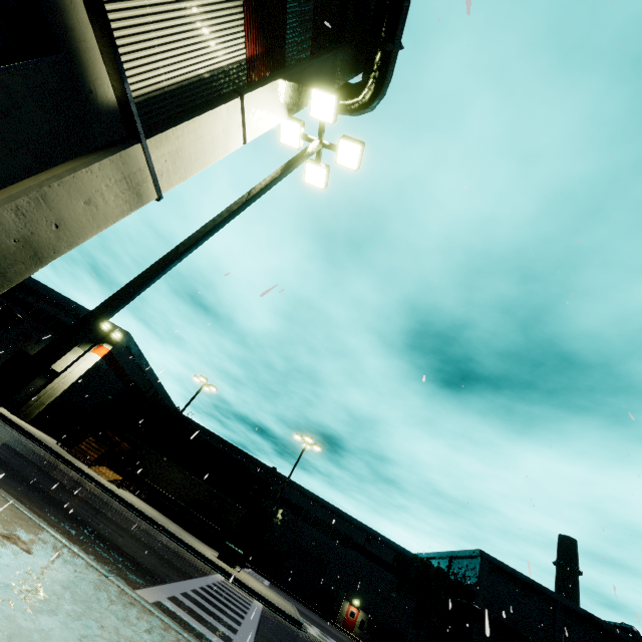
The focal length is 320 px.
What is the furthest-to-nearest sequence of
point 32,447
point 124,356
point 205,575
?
point 124,356, point 32,447, point 205,575

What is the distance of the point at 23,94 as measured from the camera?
355cm

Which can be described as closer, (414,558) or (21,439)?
(21,439)

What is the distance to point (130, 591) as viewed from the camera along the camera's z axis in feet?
18.7

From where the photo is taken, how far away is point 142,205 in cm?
532

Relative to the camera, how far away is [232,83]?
6.19 metres

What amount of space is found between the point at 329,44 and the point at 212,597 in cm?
1779

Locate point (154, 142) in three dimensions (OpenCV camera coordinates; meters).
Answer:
(-2.60, -2.78, 5.02)

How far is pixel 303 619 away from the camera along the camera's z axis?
23.0 m

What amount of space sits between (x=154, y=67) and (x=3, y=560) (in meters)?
6.94

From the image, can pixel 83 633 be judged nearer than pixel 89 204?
Yes

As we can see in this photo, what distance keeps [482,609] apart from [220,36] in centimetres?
5749

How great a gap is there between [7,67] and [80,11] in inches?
43.2

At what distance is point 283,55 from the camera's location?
7.17 m

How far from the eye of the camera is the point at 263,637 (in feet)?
34.0

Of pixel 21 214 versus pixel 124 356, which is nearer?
pixel 21 214

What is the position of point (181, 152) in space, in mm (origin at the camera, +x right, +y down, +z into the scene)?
(-2421, -2908, 5555)

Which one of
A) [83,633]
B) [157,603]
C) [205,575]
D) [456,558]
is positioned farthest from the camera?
[456,558]

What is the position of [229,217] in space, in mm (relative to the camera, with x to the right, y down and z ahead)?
(-1801, -2037, 6297)

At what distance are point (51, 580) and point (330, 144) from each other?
32.8ft

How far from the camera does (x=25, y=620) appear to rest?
3.21 m

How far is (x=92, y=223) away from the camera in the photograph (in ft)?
15.4

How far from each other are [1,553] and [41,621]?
1.46 meters
